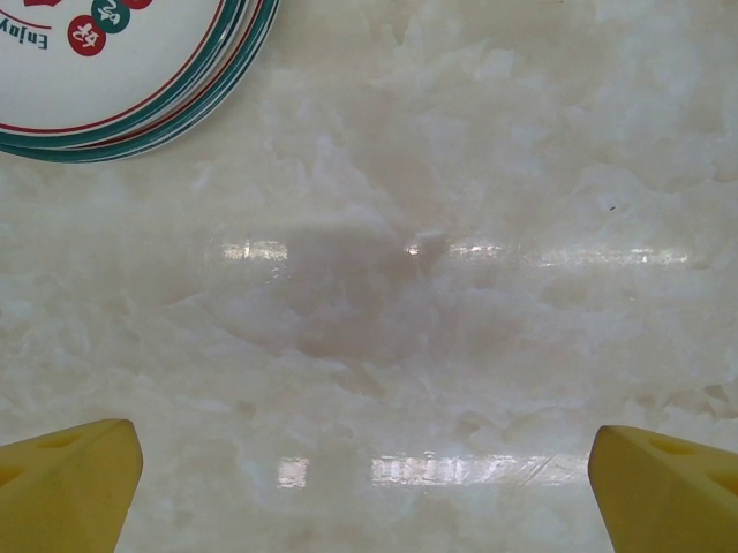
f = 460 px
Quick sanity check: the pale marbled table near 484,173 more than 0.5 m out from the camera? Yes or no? no
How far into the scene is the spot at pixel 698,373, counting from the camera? 0.24 m
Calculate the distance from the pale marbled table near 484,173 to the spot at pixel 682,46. 0.11 m
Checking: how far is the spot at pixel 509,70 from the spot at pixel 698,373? 0.19 m
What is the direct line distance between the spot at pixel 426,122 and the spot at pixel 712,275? 0.17 m
